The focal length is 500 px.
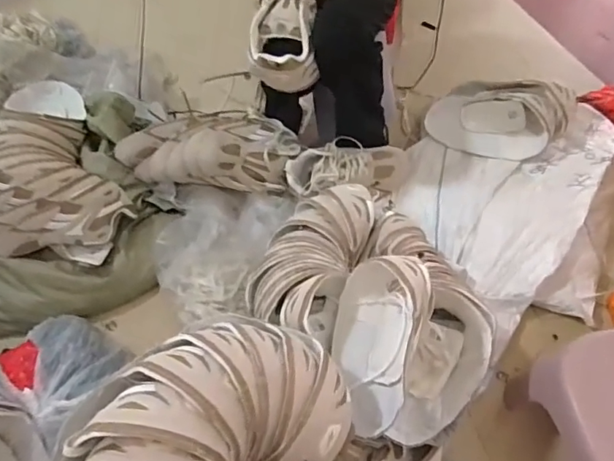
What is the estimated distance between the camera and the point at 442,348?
0.716m

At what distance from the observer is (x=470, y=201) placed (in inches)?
40.58

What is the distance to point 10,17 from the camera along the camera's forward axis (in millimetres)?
1372

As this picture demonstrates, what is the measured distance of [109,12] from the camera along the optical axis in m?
1.781

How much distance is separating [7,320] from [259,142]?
61.4 centimetres

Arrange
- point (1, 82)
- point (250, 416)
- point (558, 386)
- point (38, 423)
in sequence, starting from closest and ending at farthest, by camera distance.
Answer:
point (250, 416) < point (558, 386) < point (38, 423) < point (1, 82)

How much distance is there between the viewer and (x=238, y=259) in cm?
104.2

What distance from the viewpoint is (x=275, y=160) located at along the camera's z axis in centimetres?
112.1

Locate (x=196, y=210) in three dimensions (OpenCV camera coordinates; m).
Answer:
(-0.240, -0.044, 1.131)

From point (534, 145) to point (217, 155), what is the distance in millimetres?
682

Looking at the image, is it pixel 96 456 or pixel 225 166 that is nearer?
pixel 96 456

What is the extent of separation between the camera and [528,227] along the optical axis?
3.170 ft

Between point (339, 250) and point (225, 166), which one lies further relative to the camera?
point (225, 166)

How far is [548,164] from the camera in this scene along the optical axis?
40.80 inches

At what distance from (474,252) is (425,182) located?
21.4 centimetres

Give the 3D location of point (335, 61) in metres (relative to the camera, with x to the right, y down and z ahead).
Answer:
(0.068, -0.377, 1.131)

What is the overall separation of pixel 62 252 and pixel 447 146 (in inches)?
33.26

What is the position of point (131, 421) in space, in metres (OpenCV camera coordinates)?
(-0.168, 0.185, 0.496)

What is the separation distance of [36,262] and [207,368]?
651 millimetres

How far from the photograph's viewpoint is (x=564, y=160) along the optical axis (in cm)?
103.5

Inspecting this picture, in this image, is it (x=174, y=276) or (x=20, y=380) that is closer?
(x=20, y=380)

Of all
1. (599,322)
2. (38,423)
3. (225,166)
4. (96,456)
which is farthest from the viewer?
(225,166)

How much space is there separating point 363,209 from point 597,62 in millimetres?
1085
